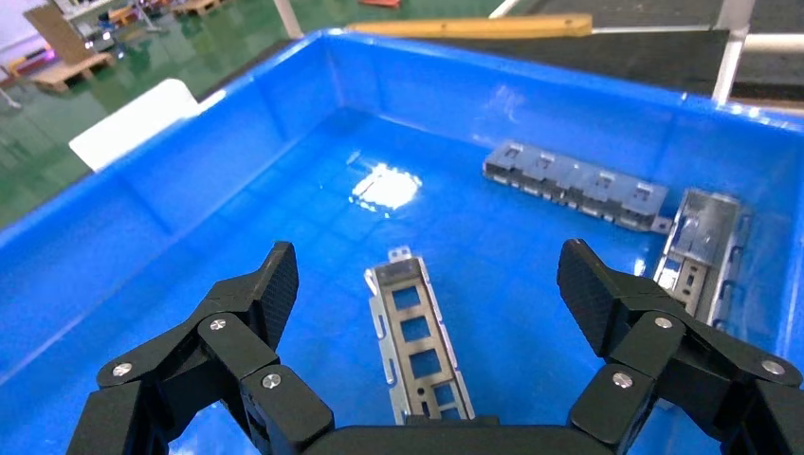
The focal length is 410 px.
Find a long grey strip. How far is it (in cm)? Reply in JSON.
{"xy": [575, 184], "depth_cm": 28.1}
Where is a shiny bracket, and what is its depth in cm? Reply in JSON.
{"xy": [704, 246], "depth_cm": 22.2}
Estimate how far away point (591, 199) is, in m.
0.277
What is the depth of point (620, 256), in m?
0.258
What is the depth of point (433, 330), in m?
0.223
